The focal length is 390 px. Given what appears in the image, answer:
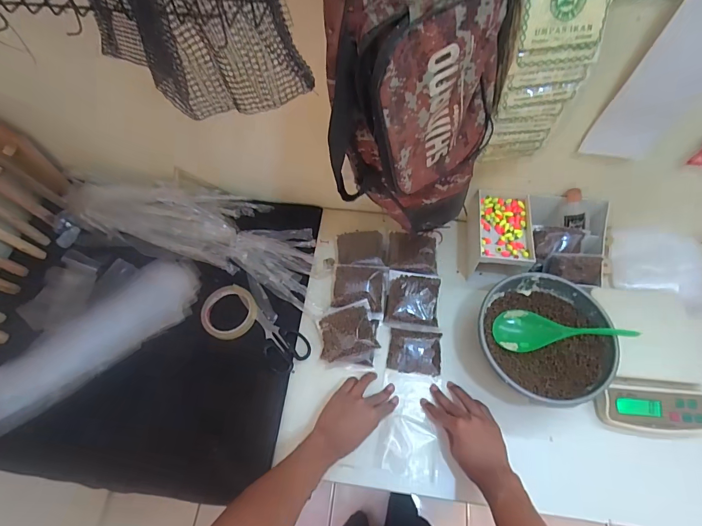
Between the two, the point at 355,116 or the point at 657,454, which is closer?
the point at 355,116

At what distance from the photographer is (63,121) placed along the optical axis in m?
0.72

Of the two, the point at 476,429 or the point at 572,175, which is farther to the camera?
the point at 572,175

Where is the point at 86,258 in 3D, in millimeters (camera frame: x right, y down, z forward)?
(-499, -9, 731)

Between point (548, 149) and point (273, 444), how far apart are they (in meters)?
0.63

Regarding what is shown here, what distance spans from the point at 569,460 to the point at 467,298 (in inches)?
11.42

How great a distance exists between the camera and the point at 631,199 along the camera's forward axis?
0.67 meters

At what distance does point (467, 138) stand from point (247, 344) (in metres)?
0.48

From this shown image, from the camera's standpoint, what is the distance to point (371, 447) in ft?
1.96

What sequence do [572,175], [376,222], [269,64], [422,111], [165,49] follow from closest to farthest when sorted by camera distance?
1. [269,64]
2. [165,49]
3. [422,111]
4. [572,175]
5. [376,222]

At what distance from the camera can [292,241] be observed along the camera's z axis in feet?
2.48

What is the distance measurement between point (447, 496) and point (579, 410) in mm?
247

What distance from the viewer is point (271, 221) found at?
0.79 meters

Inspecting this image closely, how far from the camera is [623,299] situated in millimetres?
695

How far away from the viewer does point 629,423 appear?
0.59 metres

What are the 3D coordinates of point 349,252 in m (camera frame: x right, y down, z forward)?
(-0.003, -0.021, 0.733)

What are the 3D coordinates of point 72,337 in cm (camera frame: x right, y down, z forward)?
(-48.8, 13.0, 67.9)

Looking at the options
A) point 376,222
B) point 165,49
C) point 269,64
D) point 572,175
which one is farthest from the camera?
point 376,222

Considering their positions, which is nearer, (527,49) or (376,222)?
(527,49)

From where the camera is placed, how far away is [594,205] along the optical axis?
0.70m

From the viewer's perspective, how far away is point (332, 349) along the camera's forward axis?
64.3cm

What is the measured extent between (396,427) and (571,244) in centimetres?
44.2

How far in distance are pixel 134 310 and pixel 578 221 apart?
31.95 inches
